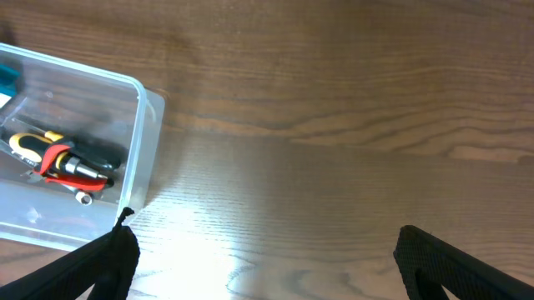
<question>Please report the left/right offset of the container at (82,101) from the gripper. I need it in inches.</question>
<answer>Left by 9.5 in.</answer>
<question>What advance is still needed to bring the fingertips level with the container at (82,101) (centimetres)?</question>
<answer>27.3 cm.</answer>
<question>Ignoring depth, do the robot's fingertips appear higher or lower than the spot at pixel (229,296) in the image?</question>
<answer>Higher.</answer>
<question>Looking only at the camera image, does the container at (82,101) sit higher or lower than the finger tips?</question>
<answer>Higher.</answer>
